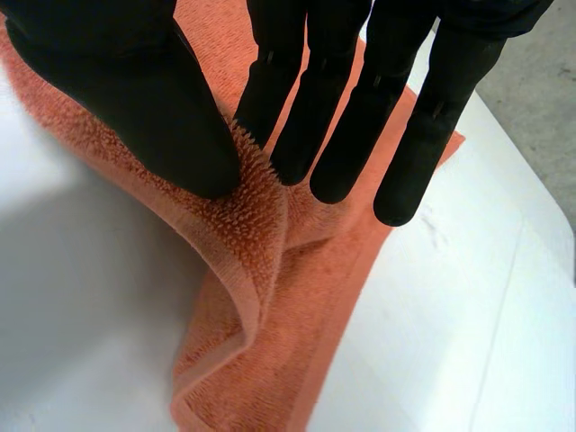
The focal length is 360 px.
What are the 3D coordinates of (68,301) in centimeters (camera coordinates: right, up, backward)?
(-8.7, -3.6, -14.2)

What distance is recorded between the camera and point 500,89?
57.3 cm

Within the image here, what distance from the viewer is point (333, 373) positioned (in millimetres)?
203

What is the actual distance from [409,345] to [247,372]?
5.30 inches

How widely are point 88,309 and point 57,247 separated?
2.9 centimetres

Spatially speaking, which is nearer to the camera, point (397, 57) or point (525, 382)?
point (397, 57)

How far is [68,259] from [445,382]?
25.4 centimetres

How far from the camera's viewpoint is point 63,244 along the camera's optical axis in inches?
5.85

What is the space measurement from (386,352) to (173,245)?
0.507 feet

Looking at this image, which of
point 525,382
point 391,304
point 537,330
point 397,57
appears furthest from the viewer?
point 537,330

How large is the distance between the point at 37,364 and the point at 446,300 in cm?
28.0

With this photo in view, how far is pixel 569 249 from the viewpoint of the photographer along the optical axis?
533mm

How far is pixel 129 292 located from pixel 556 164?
674 mm

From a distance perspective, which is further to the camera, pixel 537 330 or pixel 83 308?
pixel 537 330

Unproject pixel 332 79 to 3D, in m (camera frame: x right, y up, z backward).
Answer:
(0.018, 0.049, -0.131)

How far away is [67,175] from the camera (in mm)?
160

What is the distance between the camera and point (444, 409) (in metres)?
0.242

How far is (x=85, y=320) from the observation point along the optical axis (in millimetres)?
143

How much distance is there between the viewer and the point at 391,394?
221mm

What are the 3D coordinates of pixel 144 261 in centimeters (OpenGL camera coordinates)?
(-6.6, -2.3, -16.5)

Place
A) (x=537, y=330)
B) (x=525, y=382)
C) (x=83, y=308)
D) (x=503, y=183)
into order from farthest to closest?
(x=503, y=183) > (x=537, y=330) > (x=525, y=382) > (x=83, y=308)

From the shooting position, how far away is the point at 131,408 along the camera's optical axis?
0.461 feet
